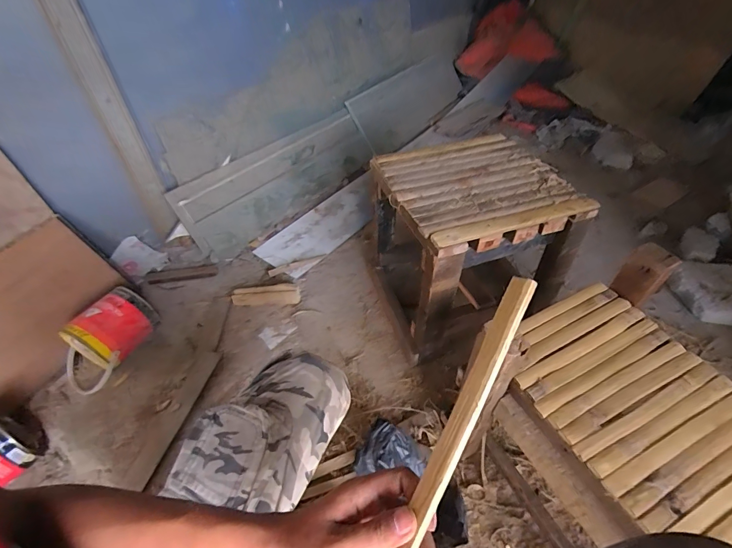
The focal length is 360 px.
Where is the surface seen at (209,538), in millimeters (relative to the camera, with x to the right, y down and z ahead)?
(-130, 219, 299)

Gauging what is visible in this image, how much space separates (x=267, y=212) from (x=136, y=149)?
422mm

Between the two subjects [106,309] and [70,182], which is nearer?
[106,309]

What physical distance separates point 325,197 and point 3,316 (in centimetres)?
102.1

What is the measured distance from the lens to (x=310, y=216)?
136.6 cm

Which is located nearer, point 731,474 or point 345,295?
point 731,474

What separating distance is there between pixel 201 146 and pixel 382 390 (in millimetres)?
940

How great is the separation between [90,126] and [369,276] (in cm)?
83.5

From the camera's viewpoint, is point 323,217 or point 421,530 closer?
point 421,530

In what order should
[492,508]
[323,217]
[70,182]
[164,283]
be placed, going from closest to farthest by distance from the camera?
[492,508]
[70,182]
[164,283]
[323,217]

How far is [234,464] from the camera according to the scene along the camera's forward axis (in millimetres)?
456

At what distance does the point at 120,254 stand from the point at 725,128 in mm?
2532

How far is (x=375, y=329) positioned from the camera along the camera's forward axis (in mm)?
1018

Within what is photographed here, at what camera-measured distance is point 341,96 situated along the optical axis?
161.4 cm

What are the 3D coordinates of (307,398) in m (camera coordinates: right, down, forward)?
(-0.085, 0.181, 0.524)

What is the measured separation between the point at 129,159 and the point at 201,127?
237 mm

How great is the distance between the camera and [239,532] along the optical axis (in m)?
0.296

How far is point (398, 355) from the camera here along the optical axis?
0.952 metres

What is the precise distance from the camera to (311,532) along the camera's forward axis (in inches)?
10.68

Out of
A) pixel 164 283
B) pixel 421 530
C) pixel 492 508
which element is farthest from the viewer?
pixel 164 283

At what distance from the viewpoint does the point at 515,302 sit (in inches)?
10.61

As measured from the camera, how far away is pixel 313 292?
110.7 centimetres

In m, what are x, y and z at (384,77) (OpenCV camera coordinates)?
(0.090, -0.958, 1.756)
